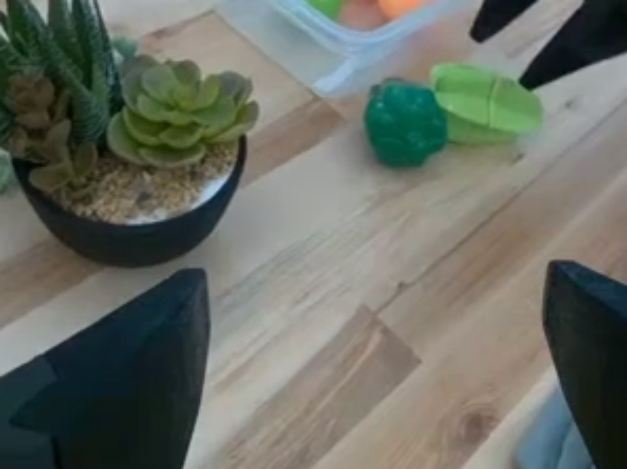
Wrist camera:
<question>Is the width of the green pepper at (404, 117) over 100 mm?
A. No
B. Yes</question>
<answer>A</answer>
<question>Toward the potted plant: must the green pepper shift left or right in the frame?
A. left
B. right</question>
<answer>A</answer>
